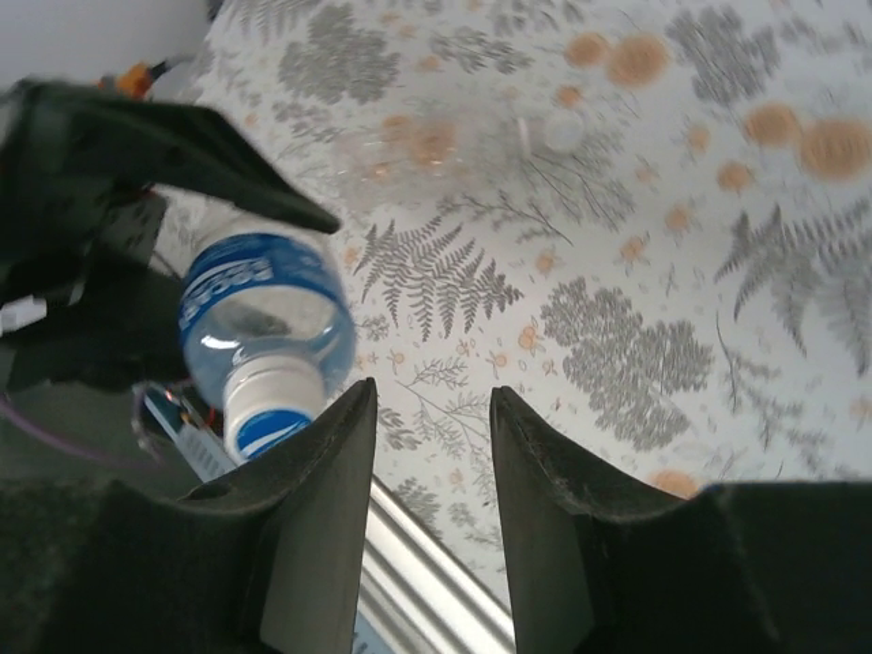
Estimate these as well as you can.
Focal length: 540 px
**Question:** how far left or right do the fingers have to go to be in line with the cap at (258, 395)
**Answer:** 5.2 centimeters left, roughly.

